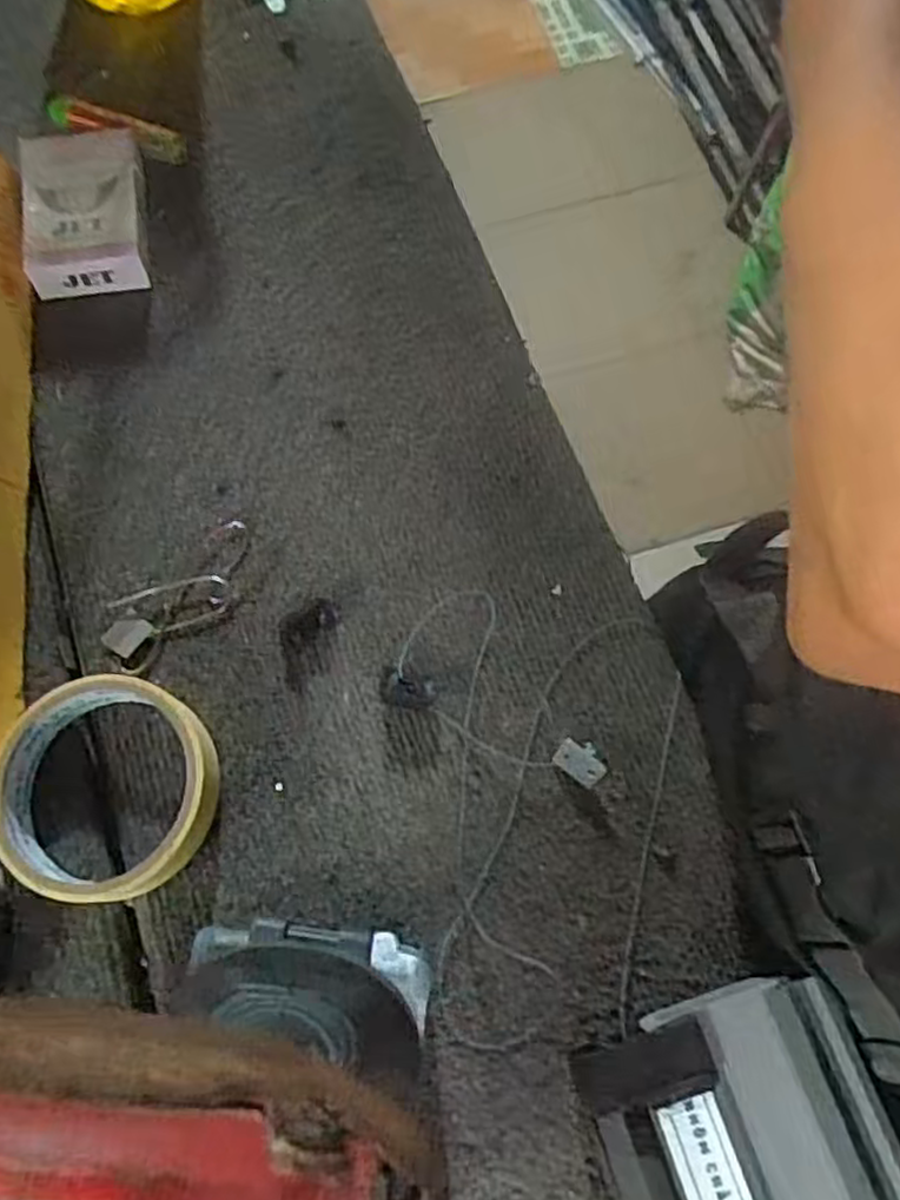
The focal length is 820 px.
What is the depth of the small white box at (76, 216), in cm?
42.5
